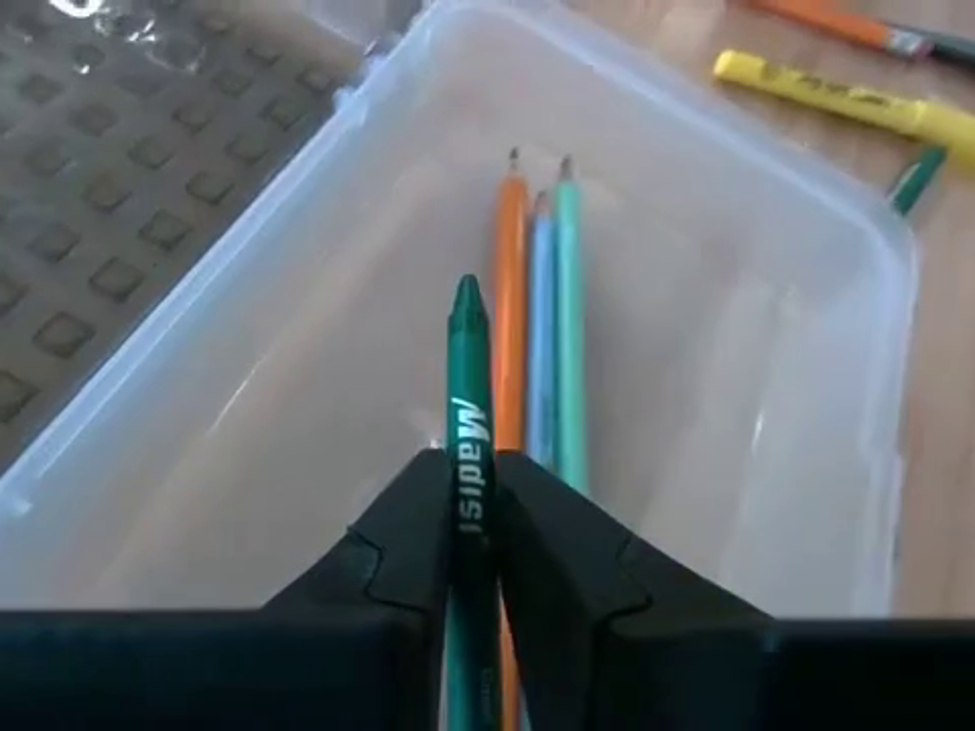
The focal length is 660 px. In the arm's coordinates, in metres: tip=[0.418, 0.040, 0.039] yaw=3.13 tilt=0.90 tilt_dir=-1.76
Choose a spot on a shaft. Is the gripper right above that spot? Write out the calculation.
Shaft: at (468, 451)
Where the gripper would land: (432, 542)
Gap right in the image ≈ -0.005 m (measured in the arm's xy plane; from this camera angle, the point appears right of the landing spot)
Gap up in the image ≈ 0.001 m
Image right, in the arm's axes = (cos(yaw), sin(yaw)) = (cos(3.13), sin(3.13)) = (-1.000, 0.012)
Image up, in the arm's axes = (-sin(yaw), cos(yaw)) = (-0.012, -1.000)
Move = gap right × image right + gap up × image up = -0.005 × (-1.000, 0.012) + 0.001 × (-0.012, -1.000) = (0.005, -0.001) m
New position = tip + move = (0.418, 0.040) + (0.005, -0.001) = (0.423, 0.039) m
Distance to move = √(0.005² + (-0.001)²) = 0.005 m
Lined up (within 0.02 m)? 0.005 < 0.02, so yes
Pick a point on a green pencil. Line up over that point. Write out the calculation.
Green pencil: at (466, 376)
Where the gripper would land: (432, 542)
Gap right in the image ≈ -0.005 m (measured in the arm's xy plane; from this camera angle, the point appears right of the landing spot)
Gap up in the image ≈ 0.015 m
Image right, in the arm's axes = (cos(yaw), sin(yaw)) = (cos(3.13), sin(3.13)) = (-1.000, 0.012)
Image up, in the arm's axes = (-sin(yaw), cos(yaw)) = (-0.012, -1.000)
Move = gap right × image right + gap up × image up = -0.005 × (-1.000, 0.012) + 0.015 × (-0.012, -1.000) = (0.005, -0.015) m
New position = tip + move = (0.418, 0.040) + (0.005, -0.015) = (0.423, 0.025) m
Distance to move = √(0.005² + (-0.015)²) = 0.016 m
Already lined up (within 0.02 m)? 0.016 < 0.02, so yes
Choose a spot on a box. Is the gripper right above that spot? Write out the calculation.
Box: at (740, 346)
Where the gripper would land: (432, 542)
Gap right in the image ≈ 0.086 m
Gap up in the image ≈ 0.058 m
Image right, in the arm's axes = (cos(yaw), sin(yaw)) = (cos(3.13), sin(3.13)) = (-1.000, 0.012)
Image up, in the arm's axes = (-sin(yaw), cos(yaw)) = (-0.012, -1.000)
Move = gap right × image right + gap up × image up = 0.086 × (-1.000, 0.012) + 0.058 × (-0.012, -1.000) = (-0.087, -0.057) m
New position = tip + move = (0.418, 0.040) + (-0.087, -0.057) = (0.331, -0.017) m
Distance to move = √((-0.087)² + (-0.057)²) = 0.104 m
Lined up (within 0.02 m)? 0.104 ≥ 0.02, so no
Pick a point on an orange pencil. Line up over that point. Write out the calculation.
Orange pencil: at (510, 305)
Where the gripper would land: (432, 542)
Gap right in the image ≈ 0.016 m
Gap up in the image ≈ 0.054 m
Image right, in the arm's axes = (cos(yaw), sin(yaw)) = (cos(3.13), sin(3.13)) = (-1.000, 0.012)
Image up, in the arm's axes = (-sin(yaw), cos(yaw)) = (-0.012, -1.000)
Move = gap right × image right + gap up × image up = 0.016 × (-1.000, 0.012) + 0.054 × (-0.012, -1.000) = (-0.017, -0.054) m
New position = tip + move = (0.418, 0.040) + (-0.017, -0.054) = (0.401, -0.014) m
Distance to move = √((-0.017)² + (-0.054)²) = 0.057 m
Already lined up (within 0.02 m)? 0.057 ≥ 0.02, so no
